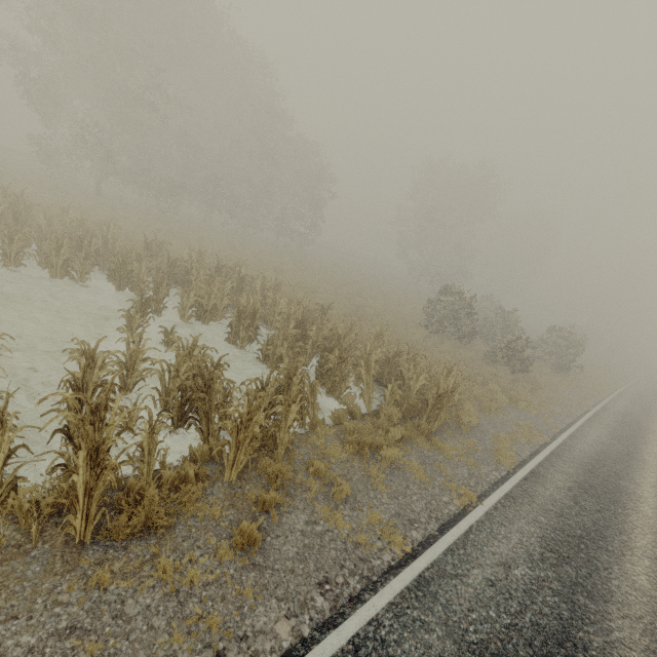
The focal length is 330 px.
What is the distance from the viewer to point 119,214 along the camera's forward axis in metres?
22.6

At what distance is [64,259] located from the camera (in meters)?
11.3

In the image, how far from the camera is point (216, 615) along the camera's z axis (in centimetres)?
390

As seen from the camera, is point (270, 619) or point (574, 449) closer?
point (270, 619)

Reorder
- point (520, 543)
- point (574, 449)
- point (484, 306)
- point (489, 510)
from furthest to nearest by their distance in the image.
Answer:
point (484, 306) > point (574, 449) > point (489, 510) > point (520, 543)

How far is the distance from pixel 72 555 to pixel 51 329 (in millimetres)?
7907

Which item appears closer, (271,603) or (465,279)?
(271,603)

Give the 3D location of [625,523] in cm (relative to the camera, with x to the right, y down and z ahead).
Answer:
(753, 493, 832)

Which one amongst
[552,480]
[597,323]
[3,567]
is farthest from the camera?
[597,323]

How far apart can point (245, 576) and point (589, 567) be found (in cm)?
667

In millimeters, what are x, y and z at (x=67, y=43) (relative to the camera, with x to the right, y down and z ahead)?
(-15546, -16951, 19547)

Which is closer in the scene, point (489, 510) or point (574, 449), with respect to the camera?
point (489, 510)

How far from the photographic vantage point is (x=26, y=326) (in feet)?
30.2

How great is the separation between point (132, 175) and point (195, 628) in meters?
32.3

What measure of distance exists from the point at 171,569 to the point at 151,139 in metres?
30.6

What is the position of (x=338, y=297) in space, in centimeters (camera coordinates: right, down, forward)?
(67, -215, 2261)

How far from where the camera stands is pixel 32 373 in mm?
7660

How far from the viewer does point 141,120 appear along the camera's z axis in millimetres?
21109

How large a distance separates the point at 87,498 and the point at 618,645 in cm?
793

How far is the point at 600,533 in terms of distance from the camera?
7.57m

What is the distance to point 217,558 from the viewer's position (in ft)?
14.7

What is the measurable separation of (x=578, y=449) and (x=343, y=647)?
39.8ft

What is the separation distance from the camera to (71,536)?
4.15 m
